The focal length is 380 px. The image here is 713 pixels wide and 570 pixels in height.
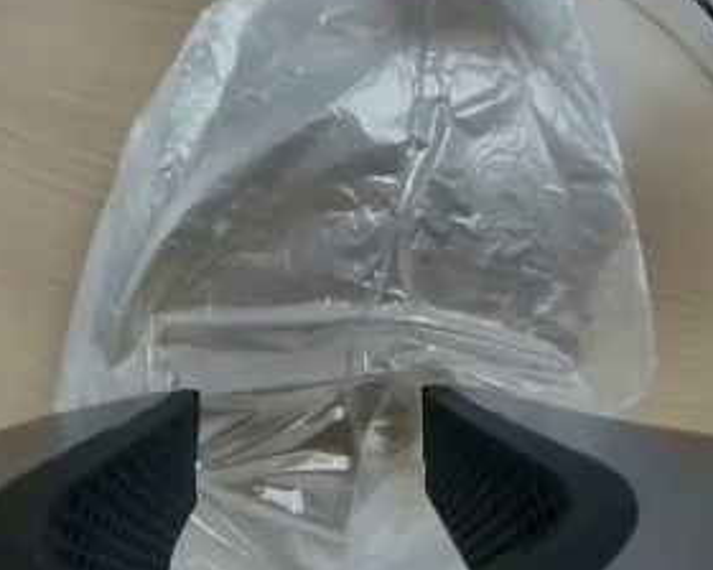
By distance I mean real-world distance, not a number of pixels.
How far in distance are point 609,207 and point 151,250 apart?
0.656ft

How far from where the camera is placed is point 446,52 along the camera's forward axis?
17.9 centimetres

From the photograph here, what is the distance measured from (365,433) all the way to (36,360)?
0.368 ft

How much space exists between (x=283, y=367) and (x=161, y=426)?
5.1 cm

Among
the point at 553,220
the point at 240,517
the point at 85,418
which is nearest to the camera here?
the point at 85,418

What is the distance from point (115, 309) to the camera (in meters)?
0.118

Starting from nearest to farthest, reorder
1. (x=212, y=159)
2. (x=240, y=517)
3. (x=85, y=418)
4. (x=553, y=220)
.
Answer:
1. (x=85, y=418)
2. (x=240, y=517)
3. (x=212, y=159)
4. (x=553, y=220)

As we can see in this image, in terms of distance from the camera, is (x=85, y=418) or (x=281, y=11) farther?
(x=281, y=11)

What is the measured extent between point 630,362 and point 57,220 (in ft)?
0.768

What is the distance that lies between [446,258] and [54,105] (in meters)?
0.185

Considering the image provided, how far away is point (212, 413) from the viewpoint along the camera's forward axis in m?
0.119

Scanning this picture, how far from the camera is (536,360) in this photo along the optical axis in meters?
0.148

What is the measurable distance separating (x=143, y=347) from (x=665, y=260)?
227 mm

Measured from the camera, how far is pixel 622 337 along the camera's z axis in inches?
5.92

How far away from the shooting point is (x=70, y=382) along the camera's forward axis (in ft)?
0.357

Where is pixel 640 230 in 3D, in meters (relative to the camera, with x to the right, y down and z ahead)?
(0.138, -0.021, 0.169)

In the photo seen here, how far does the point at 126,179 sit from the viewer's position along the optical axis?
0.130m

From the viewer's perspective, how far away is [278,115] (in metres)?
0.148

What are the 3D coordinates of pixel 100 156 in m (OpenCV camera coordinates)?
(-0.104, -0.049, 0.130)

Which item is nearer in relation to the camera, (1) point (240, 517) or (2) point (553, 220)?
(1) point (240, 517)

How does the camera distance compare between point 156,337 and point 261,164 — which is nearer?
point 156,337

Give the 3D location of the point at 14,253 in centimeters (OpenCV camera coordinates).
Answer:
(-12.8, -0.6, 11.4)

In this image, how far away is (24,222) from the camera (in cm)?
11.7
